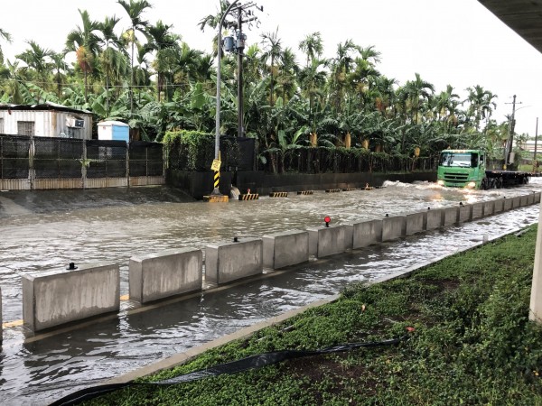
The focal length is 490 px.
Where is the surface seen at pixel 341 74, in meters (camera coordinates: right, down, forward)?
(6.14, -11.29, 43.03)

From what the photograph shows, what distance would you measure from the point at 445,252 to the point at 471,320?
6.74m

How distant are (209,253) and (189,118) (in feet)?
74.8

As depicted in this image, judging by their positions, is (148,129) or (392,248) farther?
(148,129)

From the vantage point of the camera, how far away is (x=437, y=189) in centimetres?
3847

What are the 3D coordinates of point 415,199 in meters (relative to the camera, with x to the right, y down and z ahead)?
(8.73, -0.19, 29.72)

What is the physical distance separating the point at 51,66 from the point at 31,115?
2685cm

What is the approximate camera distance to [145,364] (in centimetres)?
514

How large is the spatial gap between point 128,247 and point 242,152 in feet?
53.7

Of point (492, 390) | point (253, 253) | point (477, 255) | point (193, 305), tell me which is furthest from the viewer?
point (477, 255)

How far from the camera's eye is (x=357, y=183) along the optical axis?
126 feet

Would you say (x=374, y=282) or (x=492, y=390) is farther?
(x=374, y=282)

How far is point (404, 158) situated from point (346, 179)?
12.9 meters

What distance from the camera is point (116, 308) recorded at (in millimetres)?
6773

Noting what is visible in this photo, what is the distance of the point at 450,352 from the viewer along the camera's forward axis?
4996 millimetres

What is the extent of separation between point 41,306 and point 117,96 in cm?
3972

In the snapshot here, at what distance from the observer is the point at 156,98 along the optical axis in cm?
4216

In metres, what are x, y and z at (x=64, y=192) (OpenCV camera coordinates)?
(-8.73, -0.44, 20.73)

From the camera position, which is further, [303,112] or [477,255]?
[303,112]

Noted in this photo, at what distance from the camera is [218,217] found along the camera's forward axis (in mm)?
17984

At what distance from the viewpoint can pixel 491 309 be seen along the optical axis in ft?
16.6

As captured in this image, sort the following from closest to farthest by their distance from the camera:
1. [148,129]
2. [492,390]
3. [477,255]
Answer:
[492,390]
[477,255]
[148,129]

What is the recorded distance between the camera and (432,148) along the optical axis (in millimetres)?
53250
